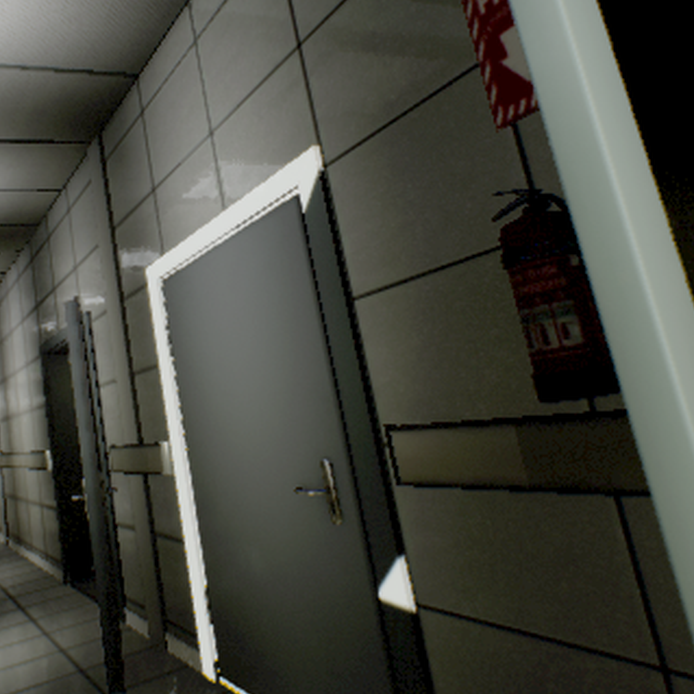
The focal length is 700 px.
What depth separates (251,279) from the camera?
117 inches

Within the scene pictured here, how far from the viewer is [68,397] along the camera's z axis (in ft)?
21.3

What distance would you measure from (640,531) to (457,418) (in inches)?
21.4

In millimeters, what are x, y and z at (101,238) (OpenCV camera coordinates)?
(-1721, -767, 4597)

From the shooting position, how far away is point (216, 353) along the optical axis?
335 cm

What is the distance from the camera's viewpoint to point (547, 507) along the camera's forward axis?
194 centimetres

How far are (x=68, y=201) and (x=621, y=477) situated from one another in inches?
190

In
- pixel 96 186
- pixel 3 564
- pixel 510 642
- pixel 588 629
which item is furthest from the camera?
pixel 3 564

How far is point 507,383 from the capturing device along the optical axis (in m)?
1.97

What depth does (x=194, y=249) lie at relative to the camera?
3387 millimetres

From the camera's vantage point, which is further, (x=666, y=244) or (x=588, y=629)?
(x=588, y=629)

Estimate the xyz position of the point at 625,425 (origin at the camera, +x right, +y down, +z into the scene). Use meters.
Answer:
(0.58, 0.15, 1.67)

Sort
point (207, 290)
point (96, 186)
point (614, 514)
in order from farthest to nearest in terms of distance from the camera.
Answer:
point (96, 186) → point (207, 290) → point (614, 514)

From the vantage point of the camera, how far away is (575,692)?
197 centimetres

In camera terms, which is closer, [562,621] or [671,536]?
[671,536]

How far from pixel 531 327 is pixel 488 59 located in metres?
0.74

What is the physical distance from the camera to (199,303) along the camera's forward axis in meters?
3.44

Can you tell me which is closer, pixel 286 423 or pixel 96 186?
pixel 286 423

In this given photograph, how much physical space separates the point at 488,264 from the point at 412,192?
35 centimetres

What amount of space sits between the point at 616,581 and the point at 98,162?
12.9 ft

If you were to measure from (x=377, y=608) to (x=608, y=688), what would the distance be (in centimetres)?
85

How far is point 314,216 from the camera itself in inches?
99.3

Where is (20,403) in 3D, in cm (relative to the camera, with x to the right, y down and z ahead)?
(-380, 64, 776)
